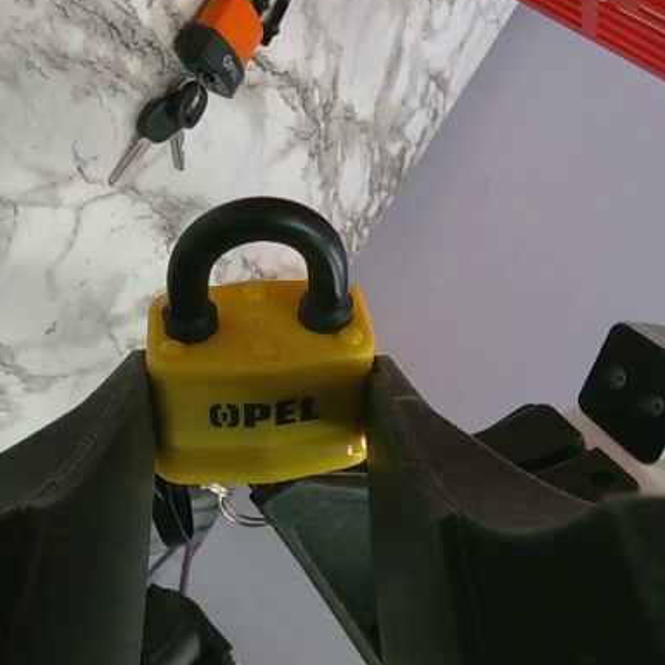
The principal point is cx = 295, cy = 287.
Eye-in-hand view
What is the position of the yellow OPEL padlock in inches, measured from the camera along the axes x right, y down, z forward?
(-0.3, 0.6, 5.0)

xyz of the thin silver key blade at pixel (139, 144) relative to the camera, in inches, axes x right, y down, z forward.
(-3.2, -2.9, 14.0)

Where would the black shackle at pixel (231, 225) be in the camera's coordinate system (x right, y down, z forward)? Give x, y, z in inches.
(-0.5, -0.4, 4.8)

